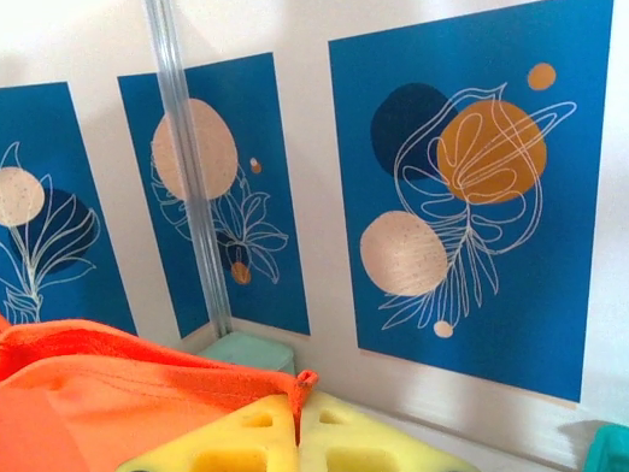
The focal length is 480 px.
[INFO] real distance pixel <315, 417> to pixel <471, 343>: 84.4 cm
[INFO] range to pixel <15, 21>: 77.2 cm
[INFO] estimated depth of pixel <471, 343>: 85.9 cm
[INFO] pixel <515, 296> camera depth: 78.8 cm
